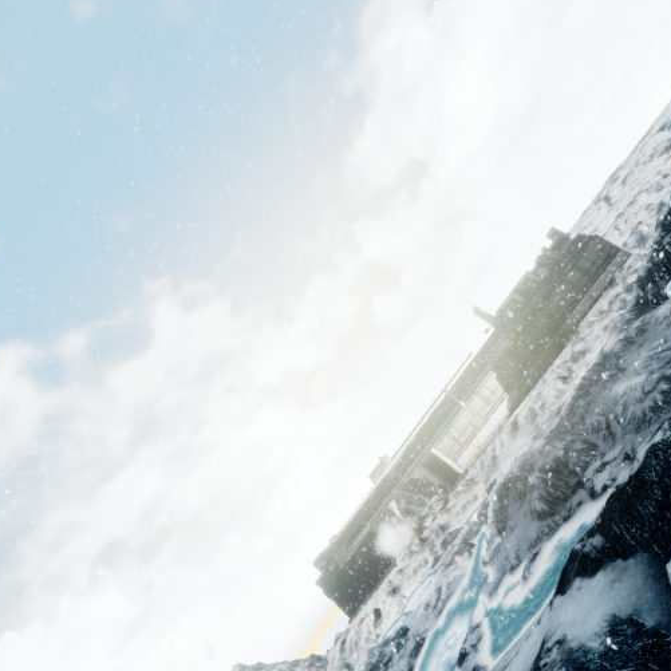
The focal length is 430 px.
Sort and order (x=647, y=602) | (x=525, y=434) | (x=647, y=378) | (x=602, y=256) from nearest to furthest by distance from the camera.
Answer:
(x=647, y=602) → (x=647, y=378) → (x=525, y=434) → (x=602, y=256)

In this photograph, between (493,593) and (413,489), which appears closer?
(493,593)

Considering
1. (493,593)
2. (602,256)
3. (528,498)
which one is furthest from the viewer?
(602,256)

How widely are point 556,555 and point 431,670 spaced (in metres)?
6.72

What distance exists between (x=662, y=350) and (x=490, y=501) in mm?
12366

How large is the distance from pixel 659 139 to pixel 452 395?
37.3 m

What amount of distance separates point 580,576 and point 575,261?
26101mm

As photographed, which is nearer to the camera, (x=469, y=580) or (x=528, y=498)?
(x=528, y=498)

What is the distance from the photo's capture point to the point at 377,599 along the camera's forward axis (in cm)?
2620

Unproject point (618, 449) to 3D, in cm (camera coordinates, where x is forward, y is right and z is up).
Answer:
(1214, 809, -332)

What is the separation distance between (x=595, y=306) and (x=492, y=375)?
8127 mm

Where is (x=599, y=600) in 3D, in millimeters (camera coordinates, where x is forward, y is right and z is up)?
(7433, 4781, -4826)

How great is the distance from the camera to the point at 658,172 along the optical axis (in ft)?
126

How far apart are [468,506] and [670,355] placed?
51.6ft

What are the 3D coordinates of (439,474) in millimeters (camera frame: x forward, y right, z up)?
(30571, 7662, -10316)

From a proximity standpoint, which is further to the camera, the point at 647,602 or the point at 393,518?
the point at 393,518

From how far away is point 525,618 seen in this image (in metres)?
10.9

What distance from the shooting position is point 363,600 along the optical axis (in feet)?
99.9

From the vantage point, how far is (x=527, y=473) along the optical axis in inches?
589

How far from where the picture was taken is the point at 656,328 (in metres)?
15.1

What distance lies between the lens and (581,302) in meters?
29.4

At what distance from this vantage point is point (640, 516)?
7.77 m

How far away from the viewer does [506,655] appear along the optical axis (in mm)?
9520
